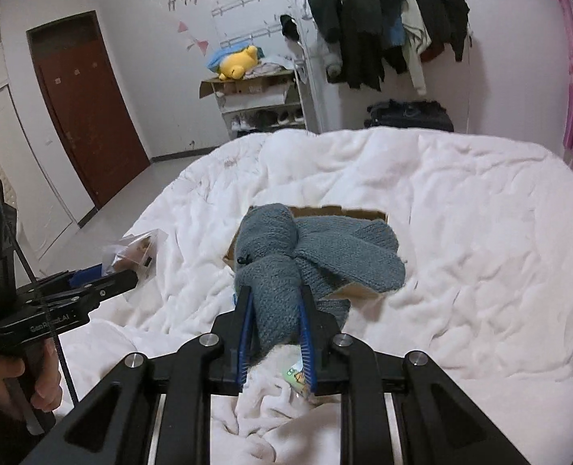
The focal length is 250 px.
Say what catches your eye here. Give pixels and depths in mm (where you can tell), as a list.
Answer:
- brown door (83, 116): 1979 mm
- small packet (298, 379)
- grey knitted glove (298, 262): 135 mm
- box (339, 211)

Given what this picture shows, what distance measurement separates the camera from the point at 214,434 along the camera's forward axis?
209 mm

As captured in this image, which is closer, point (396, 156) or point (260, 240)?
point (260, 240)

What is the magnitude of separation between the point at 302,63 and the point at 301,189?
68.93 inches

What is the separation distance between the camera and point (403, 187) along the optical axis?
59.2 centimetres

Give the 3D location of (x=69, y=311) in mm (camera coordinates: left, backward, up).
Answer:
(147, -116, -55)

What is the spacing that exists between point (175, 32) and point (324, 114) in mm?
1843

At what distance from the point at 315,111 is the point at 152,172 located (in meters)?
2.19

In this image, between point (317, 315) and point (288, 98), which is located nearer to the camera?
point (317, 315)

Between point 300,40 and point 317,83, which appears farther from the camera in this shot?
point 317,83

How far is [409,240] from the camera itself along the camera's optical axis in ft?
1.40

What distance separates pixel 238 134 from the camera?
7.155ft

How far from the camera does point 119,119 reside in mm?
2455

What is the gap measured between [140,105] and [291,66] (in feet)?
7.25

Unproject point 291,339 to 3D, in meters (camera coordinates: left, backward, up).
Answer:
(-0.003, -0.117, -0.054)

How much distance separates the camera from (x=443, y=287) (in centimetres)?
35.5

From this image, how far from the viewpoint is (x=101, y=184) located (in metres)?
2.42

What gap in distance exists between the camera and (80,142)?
80.19 inches
